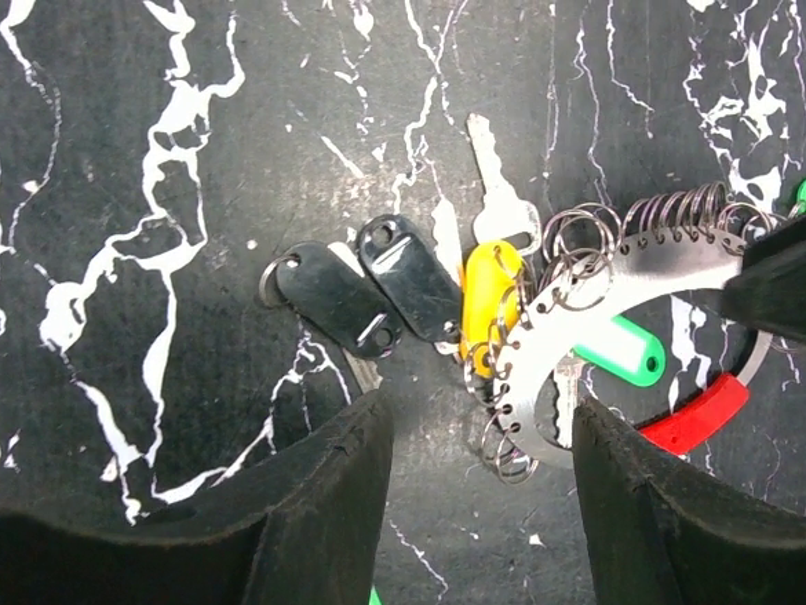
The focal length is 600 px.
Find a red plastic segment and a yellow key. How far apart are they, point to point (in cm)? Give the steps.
Red plastic segment: pixel (696, 421), depth ~ 24.6 cm
Yellow key: pixel (493, 261), depth ~ 21.0 cm
Difference across the image ~ 10.4 cm
Depth difference = 24.6 - 21.0 = 3.6 cm
Straight-line distance = sqrt(difference across the image**2 + depth difference**2) = sqrt(10.4**2 + 3.6**2) = 11.0 cm
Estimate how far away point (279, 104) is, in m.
0.189
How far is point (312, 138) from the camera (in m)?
0.193
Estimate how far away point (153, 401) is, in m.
0.186
